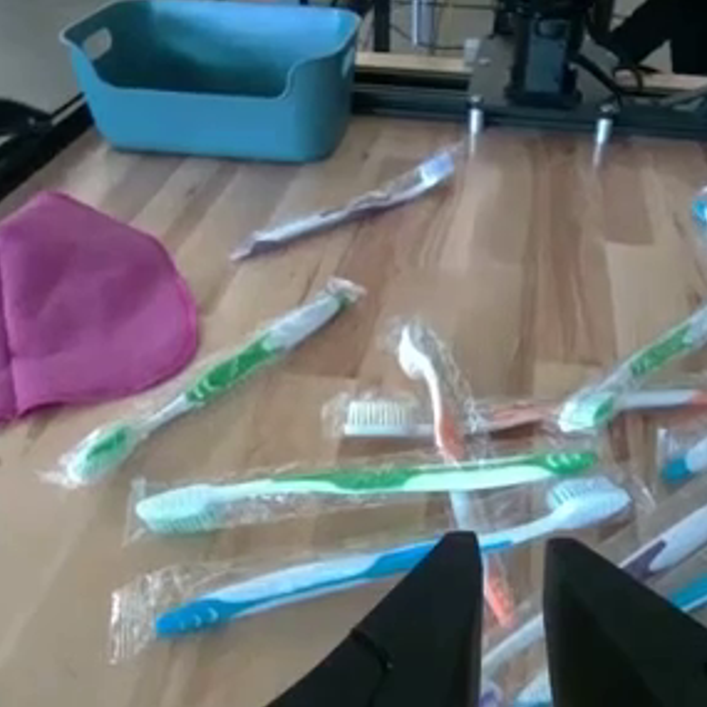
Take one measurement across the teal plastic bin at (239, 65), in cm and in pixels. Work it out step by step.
Physical size ≈ 19.4 cm
Opposite edges: (75, 69), (348, 87)
Size in pixels = √((348 - 75)² + (87 - 69)²) = 274 px
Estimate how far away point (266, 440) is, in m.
0.37
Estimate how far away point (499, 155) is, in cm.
63.3
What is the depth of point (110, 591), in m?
0.30
